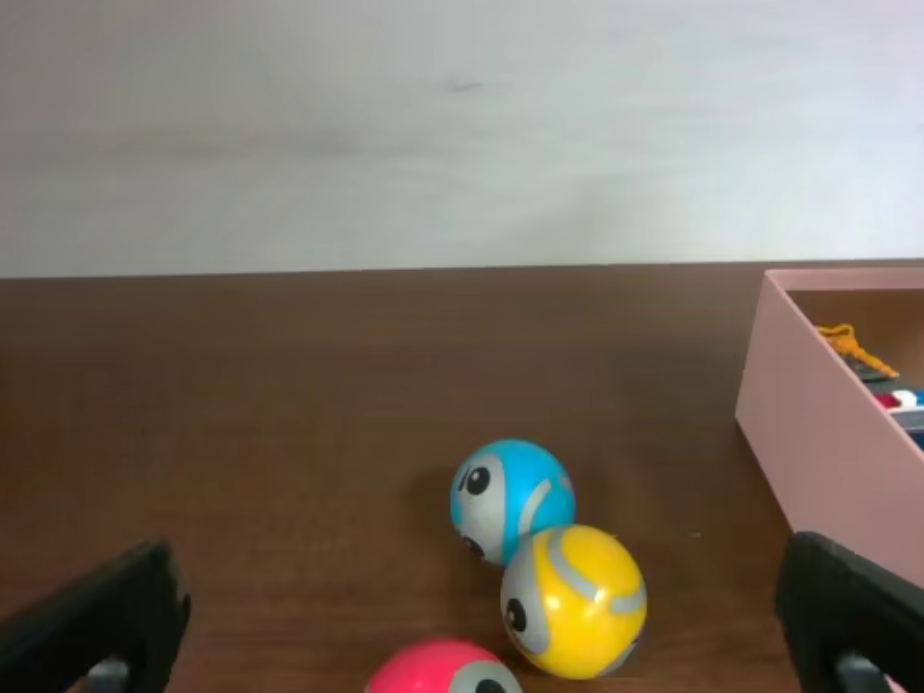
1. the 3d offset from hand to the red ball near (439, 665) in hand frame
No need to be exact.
left 1 inch, down 4 inches and forward 3 inches
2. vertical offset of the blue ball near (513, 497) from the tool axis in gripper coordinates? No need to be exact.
down 4 inches
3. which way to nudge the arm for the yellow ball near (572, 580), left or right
right
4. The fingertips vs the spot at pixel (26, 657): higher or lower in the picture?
higher
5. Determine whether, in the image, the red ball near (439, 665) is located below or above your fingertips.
below
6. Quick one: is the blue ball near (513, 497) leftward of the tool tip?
no
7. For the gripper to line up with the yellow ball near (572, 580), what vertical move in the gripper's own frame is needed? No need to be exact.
down 4 inches
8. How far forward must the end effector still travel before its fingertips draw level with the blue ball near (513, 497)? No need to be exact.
roughly 6 inches
